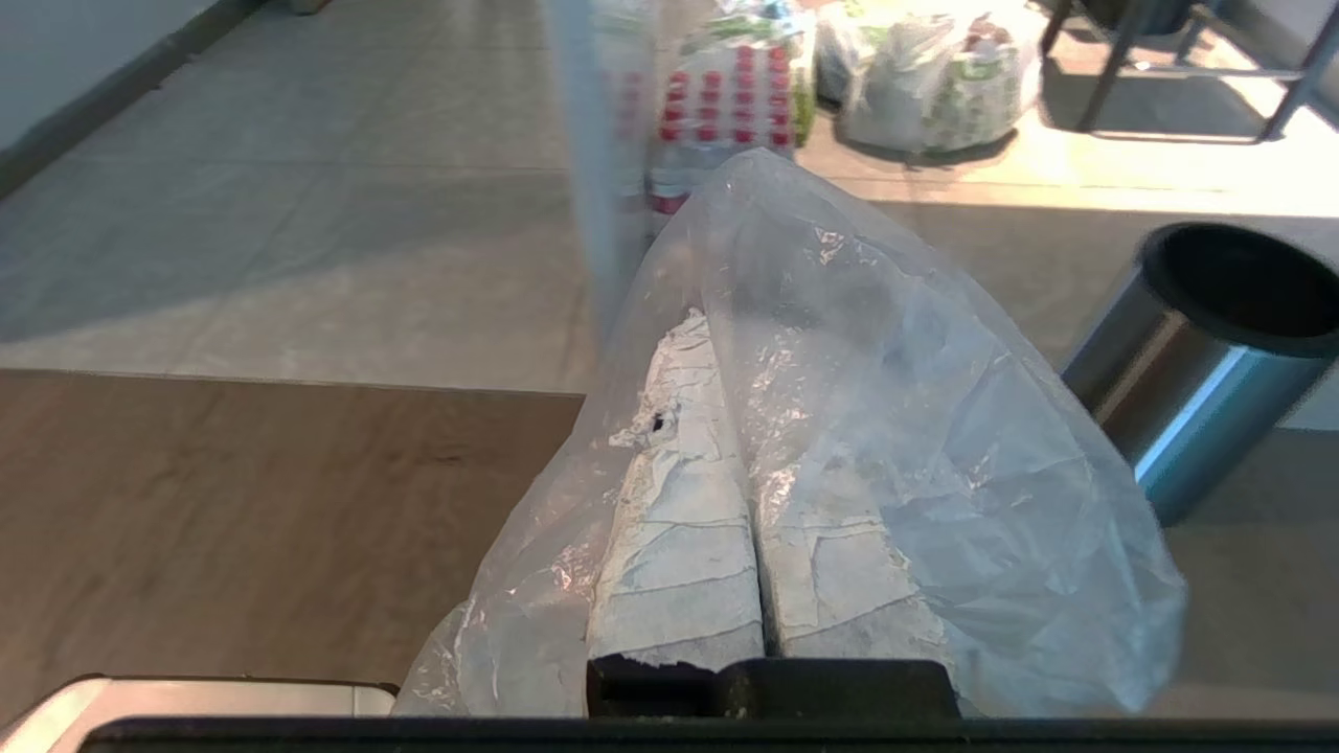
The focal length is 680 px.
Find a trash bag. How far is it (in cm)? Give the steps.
Pixel: (946, 85)
Edge pixels: (852, 76), (1040, 76)
Size in the image = 1040 − 852 = 188 px
True size ≈ 37.8 cm
Depth = focal length × true size / size in the image = 680 × 37.8 / 188 = 136.7 cm
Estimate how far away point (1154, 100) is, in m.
1.62
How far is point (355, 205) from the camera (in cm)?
133.0
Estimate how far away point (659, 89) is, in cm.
121.4
